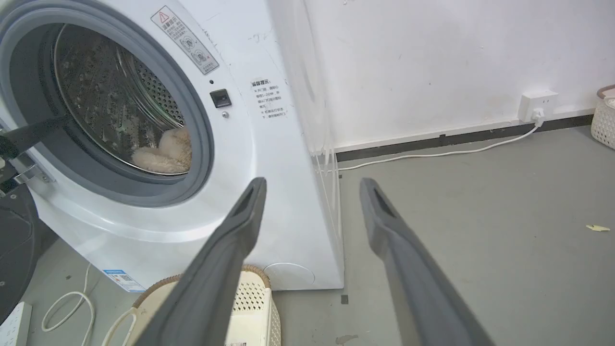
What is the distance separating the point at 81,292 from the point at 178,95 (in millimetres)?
837

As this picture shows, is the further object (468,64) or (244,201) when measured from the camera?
(468,64)

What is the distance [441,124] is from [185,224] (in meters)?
0.85

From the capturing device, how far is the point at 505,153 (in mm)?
768

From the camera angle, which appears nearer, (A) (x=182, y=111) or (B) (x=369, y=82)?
(A) (x=182, y=111)

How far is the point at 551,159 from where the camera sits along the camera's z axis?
0.70 meters

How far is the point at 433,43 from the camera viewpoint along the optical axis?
68.7 centimetres

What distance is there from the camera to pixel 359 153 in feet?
3.02

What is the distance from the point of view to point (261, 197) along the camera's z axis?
100 mm

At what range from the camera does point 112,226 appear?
478 millimetres

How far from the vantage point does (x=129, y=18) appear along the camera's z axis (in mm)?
258

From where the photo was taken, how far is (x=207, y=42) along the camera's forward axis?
10.42 inches

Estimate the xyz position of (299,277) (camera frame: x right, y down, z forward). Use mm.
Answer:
(-14, 231, 502)

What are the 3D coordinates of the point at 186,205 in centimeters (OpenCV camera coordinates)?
(-22.0, 6.5, 43.1)

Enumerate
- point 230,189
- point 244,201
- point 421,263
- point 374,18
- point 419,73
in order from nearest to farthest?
point 421,263
point 244,201
point 230,189
point 374,18
point 419,73

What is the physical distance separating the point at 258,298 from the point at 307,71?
48.4 cm

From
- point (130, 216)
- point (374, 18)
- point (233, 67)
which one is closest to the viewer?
point (233, 67)

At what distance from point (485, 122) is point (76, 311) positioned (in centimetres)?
145.4

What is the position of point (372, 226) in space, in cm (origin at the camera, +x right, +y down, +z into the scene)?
(2.5, 2.1, 8.8)

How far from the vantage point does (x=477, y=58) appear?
0.70 metres

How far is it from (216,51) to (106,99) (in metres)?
0.41

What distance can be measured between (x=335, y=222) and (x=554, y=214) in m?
0.56

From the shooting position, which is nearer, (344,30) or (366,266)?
(366,266)
